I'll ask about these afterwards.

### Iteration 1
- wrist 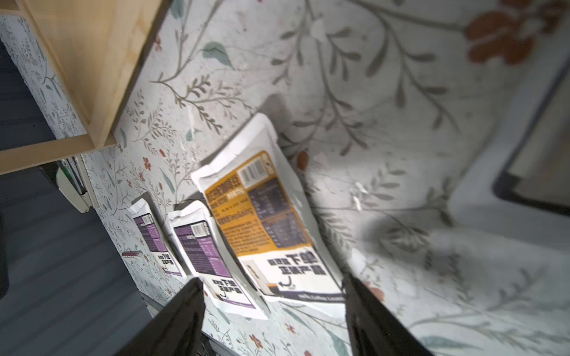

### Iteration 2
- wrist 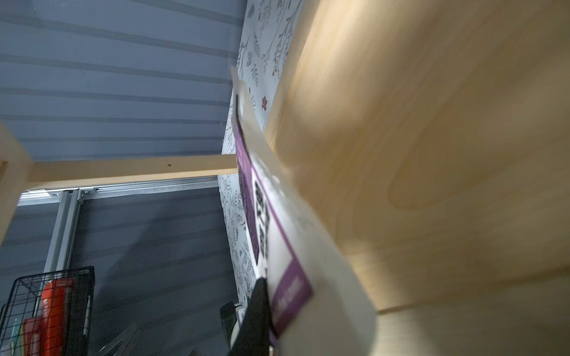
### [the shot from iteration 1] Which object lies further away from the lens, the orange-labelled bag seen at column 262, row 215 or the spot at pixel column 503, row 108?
the orange-labelled bag seen at column 262, row 215

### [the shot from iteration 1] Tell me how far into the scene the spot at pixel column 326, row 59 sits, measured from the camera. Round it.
3 inches

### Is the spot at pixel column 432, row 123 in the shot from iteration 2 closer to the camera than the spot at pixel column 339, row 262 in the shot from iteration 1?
yes

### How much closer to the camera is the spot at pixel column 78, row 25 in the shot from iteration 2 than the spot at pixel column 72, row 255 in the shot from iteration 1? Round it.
8 inches

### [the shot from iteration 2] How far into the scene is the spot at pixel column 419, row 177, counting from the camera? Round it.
3 inches

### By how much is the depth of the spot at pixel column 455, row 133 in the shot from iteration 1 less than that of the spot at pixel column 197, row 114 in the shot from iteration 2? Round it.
17 inches

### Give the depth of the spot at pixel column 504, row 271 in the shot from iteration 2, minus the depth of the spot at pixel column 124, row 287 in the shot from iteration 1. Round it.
-21 inches

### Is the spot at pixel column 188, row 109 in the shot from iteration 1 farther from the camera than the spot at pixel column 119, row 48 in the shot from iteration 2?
no

